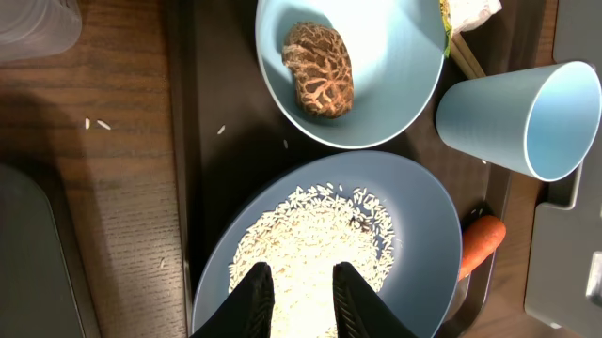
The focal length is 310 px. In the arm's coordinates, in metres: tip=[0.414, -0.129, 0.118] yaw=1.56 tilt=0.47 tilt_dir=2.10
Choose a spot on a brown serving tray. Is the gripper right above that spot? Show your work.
Brown serving tray: pixel (230, 162)
Going straight down, the gripper lands at: (245, 203)
Offset right in the picture: about 0.002 m
Offset up in the picture: about 0.014 m
Picture right, in the arm's axes = (cos(yaw), sin(yaw)) = (cos(1.56), sin(1.56)) = (0.011, 1.000)
Picture up, in the arm's axes = (-sin(yaw), cos(yaw)) = (-1.000, 0.011)
Move = offset right * picture right + offset up * picture up = 0.002 * (0.011, 1.000) + 0.014 * (-1.000, 0.011) = (-0.014, 0.002) m
New position = tip + move = (0.414, -0.129) + (-0.014, 0.002) = (0.400, -0.127) m
Length of the move = sqrt((-0.014)^2 + 0.002^2) = 0.014 m
Lined up (within 0.02 m)? 0.014 < 0.02, so yes
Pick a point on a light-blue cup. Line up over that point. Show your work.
Light-blue cup: pixel (519, 116)
Going straight down, the gripper lands at: (245, 203)
Offset right in the picture: about 0.160 m
Offset up in the picture: about 0.047 m
Picture right, in the arm's axes = (cos(yaw), sin(yaw)) = (cos(1.56), sin(1.56)) = (0.011, 1.000)
Picture up, in the arm's axes = (-sin(yaw), cos(yaw)) = (-1.000, 0.011)
Move = offset right * picture right + offset up * picture up = 0.160 * (0.011, 1.000) + 0.047 * (-1.000, 0.011) = (-0.045, 0.161) m
New position = tip + move = (0.414, -0.129) + (-0.045, 0.161) = (0.369, 0.032) m
Length of the move = sqrt((-0.045)^2 + 0.161^2) = 0.167 m
Lined up already (within 0.02 m)? 0.167 >= 0.02, so no
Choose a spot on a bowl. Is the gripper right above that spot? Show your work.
Bowl: pixel (391, 31)
Going straight down, the gripper lands at: (245, 203)
Offset right in the picture: about 0.111 m
Offset up in the picture: about 0.102 m
Picture right, in the arm's axes = (cos(yaw), sin(yaw)) = (cos(1.56), sin(1.56)) = (0.011, 1.000)
Picture up, in the arm's axes = (-sin(yaw), cos(yaw)) = (-1.000, 0.011)
Move = offset right * picture right + offset up * picture up = 0.111 * (0.011, 1.000) + 0.102 * (-1.000, 0.011) = (-0.101, 0.112) m
New position = tip + move = (0.414, -0.129) + (-0.101, 0.112) = (0.313, -0.017) m
Length of the move = sqrt((-0.101)^2 + 0.112^2) = 0.151 m
Lined up (within 0.02 m)? 0.151 >= 0.02, so no
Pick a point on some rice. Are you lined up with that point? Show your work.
Rice: pixel (318, 233)
Going straight down, the gripper lands at: (245, 203)
Offset right in the picture: about 0.066 m
Offset up in the picture: about -0.046 m
Picture right, in the arm's axes = (cos(yaw), sin(yaw)) = (cos(1.56), sin(1.56)) = (0.011, 1.000)
Picture up, in the arm's axes = (-sin(yaw), cos(yaw)) = (-1.000, 0.011)
Move = offset right * picture right + offset up * picture up = 0.066 * (0.011, 1.000) + (-0.046) * (-1.000, 0.011) = (0.047, 0.065) m
New position = tip + move = (0.414, -0.129) + (0.047, 0.065) = (0.461, -0.064) m
Length of the move = sqrt(0.047^2 + 0.065^2) = 0.080 m
Lined up (within 0.02 m)? 0.080 >= 0.02, so no
